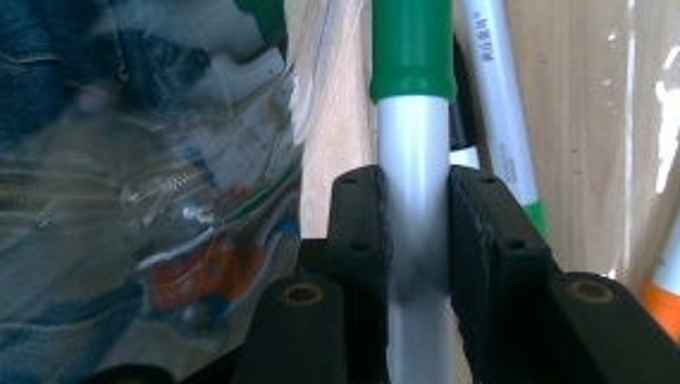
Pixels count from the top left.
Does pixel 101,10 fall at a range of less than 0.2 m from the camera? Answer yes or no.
No.
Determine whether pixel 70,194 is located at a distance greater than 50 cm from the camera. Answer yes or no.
No.
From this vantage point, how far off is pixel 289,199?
It's about 22.5 cm away.
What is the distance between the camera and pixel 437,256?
Estimated at 10.5 cm.
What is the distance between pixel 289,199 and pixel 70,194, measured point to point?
My estimate is 8.6 cm.
